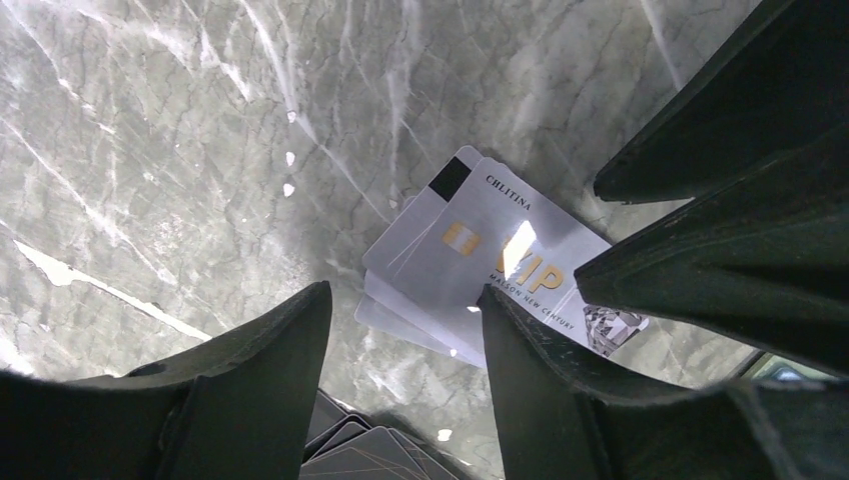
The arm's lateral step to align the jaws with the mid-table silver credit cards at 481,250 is 0.025 m to the right.
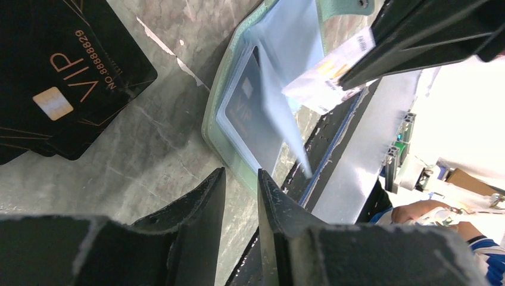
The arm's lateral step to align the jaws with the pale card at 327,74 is 0.052 m to the right.
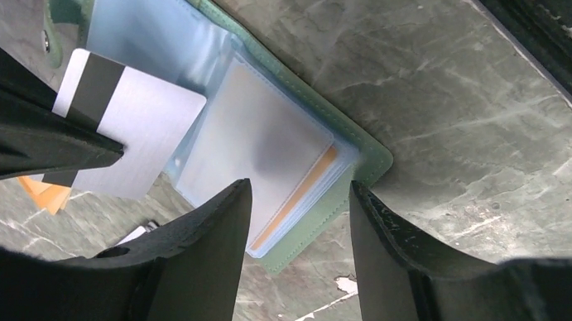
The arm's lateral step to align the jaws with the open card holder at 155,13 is 0.065 m to the left.
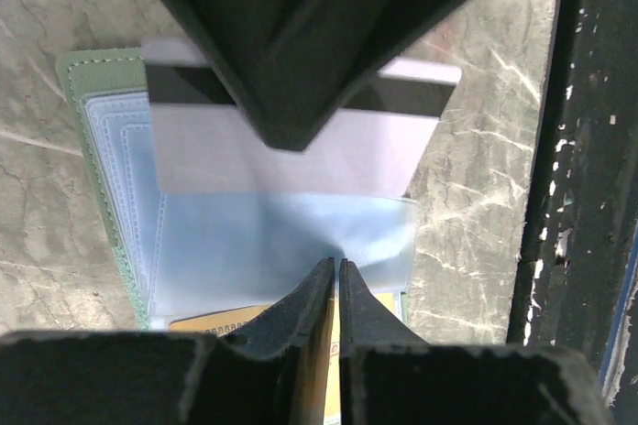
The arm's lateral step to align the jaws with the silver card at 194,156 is 0.042 m to the left.
